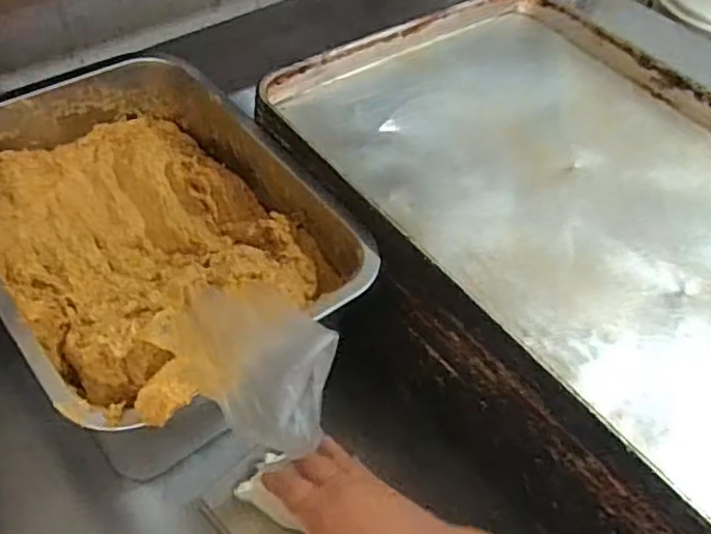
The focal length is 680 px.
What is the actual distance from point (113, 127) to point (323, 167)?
8.93 inches

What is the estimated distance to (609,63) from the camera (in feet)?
2.481

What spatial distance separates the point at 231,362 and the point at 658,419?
29.4 centimetres

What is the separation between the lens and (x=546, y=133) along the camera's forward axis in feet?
2.188

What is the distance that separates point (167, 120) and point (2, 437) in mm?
351

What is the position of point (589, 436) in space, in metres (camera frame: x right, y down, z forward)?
(0.151, 0.110, 0.460)

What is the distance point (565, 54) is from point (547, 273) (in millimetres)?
325

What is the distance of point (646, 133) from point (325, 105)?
0.323m

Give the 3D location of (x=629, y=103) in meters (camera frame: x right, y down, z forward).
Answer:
(0.285, -0.172, 0.725)

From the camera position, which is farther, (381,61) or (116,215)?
(381,61)

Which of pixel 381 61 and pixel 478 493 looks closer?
pixel 478 493

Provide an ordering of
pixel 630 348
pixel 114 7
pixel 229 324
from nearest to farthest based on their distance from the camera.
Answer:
pixel 229 324
pixel 630 348
pixel 114 7

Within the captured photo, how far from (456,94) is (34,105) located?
40.3 cm

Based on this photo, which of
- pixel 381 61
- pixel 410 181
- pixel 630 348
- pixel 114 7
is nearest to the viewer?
pixel 630 348

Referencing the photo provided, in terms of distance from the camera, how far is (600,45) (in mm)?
756

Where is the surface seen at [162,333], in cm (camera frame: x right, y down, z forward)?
(-12.9, 4.4, 44.8)

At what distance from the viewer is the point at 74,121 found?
645 mm

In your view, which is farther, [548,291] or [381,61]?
[381,61]

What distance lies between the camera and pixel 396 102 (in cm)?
66.3

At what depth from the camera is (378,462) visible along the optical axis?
0.625 m

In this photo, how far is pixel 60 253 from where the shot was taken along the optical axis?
1.797 feet

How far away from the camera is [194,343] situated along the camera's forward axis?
0.442 m

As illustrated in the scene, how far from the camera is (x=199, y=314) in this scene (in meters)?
0.463
